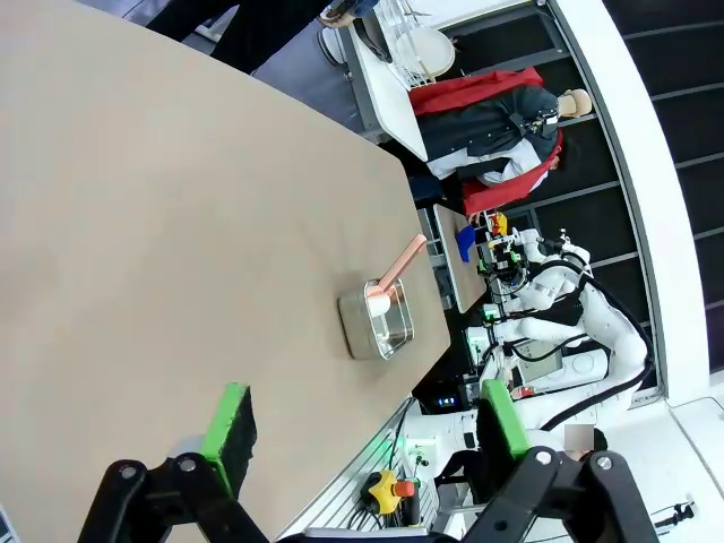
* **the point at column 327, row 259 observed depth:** 64.9 centimetres
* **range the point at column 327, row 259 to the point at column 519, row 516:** 58.0 centimetres
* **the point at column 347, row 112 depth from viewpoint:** 299.2 centimetres
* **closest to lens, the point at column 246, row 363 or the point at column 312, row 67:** the point at column 246, row 363
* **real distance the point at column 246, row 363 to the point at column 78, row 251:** 21.5 centimetres
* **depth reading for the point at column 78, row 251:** 27.4 centimetres
